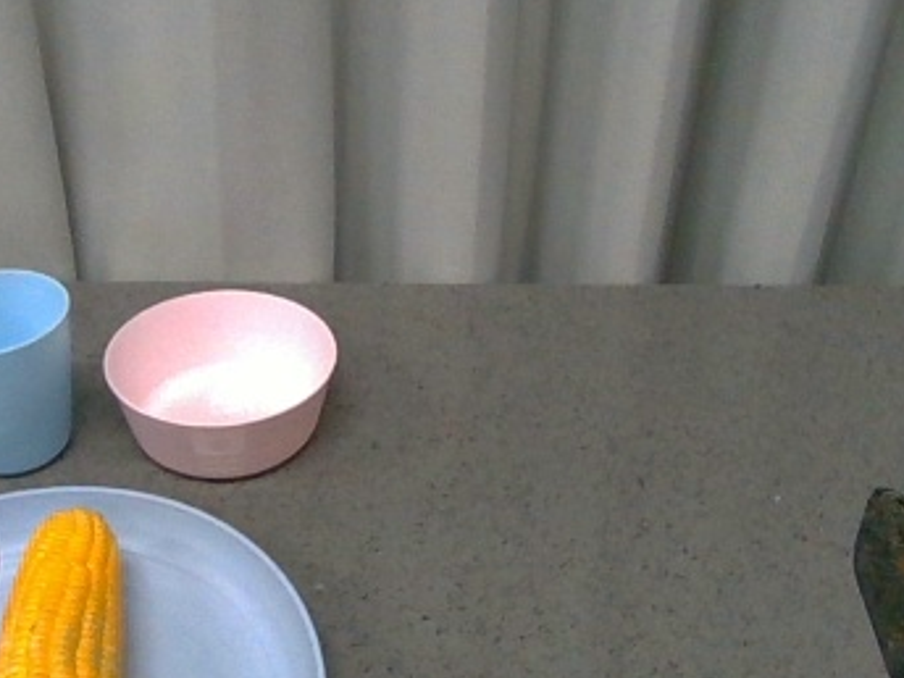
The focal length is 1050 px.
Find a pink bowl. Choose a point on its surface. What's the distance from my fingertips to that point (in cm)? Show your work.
Where the fingertips would meet: at (401, 515), depth ~ 10.0 cm
Pink bowl: at (216, 374), depth ~ 59.1 cm
Ahead = object depth - fingertip depth = 59.1 - 10.0 = 49.1 cm
Right of the fingertips ~ -6.5 cm
Down from the fingertips ~ 3.0 cm
Total distance = sqrt(ahead**2 + right**2 + down**2) = sqrt(49.1**2 + (-6.5)**2 + 3.0**2) = 49.6 cm
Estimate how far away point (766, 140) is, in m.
0.659
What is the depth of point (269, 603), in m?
0.427
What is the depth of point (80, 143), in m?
0.657
